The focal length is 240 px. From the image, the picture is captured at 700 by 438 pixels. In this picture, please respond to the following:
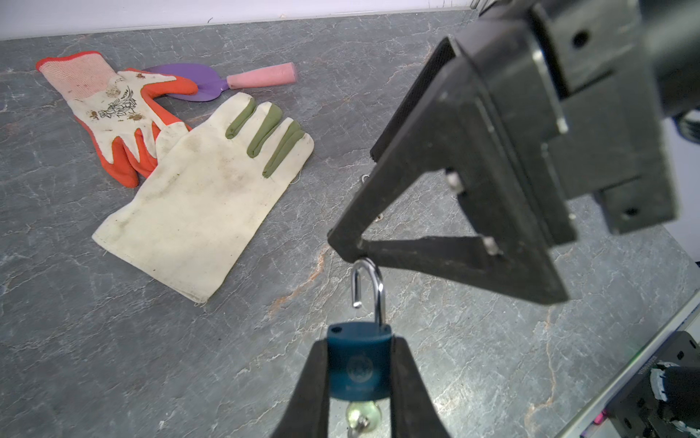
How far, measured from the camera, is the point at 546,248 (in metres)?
0.066

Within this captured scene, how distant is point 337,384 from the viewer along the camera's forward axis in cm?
9.0

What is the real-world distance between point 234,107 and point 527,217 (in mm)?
380

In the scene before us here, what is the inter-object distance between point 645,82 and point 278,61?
47.2cm

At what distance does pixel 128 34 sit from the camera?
0.383 metres

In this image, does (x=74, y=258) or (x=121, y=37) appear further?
(x=121, y=37)

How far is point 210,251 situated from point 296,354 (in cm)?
14.2

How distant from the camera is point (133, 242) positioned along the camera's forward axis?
25.1cm

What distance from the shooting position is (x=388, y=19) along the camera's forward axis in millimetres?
540

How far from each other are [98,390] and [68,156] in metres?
0.251

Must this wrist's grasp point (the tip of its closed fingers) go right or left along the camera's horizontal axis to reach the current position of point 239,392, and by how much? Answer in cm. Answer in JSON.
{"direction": "left", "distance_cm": 11.0}

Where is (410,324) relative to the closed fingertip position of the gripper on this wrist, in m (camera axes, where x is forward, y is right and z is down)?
(0.197, 0.067, 0.069)

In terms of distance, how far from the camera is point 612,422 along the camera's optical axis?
0.293 metres

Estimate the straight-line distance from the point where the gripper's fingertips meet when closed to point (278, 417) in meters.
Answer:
0.203

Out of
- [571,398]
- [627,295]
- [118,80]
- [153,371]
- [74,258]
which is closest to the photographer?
[153,371]

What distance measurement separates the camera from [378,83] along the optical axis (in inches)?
17.67

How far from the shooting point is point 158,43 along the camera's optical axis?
0.387 m

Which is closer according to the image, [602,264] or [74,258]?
[74,258]

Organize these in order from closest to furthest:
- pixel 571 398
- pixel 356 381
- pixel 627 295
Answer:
1. pixel 356 381
2. pixel 571 398
3. pixel 627 295

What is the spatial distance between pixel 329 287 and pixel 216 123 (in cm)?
24.8

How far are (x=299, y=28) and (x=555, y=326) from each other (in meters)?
0.616

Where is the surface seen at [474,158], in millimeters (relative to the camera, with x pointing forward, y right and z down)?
(60, 29, -13)

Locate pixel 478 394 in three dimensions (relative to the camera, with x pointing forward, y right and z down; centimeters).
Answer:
(27.6, 13.9, 18.7)

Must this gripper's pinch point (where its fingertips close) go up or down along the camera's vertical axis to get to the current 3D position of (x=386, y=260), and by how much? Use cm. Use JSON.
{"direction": "up", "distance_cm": 3.4}

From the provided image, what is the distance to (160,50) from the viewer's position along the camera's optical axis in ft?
1.254

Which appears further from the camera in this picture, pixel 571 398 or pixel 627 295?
pixel 627 295

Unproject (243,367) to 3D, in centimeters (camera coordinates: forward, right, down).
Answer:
(24.4, -11.0, 14.0)
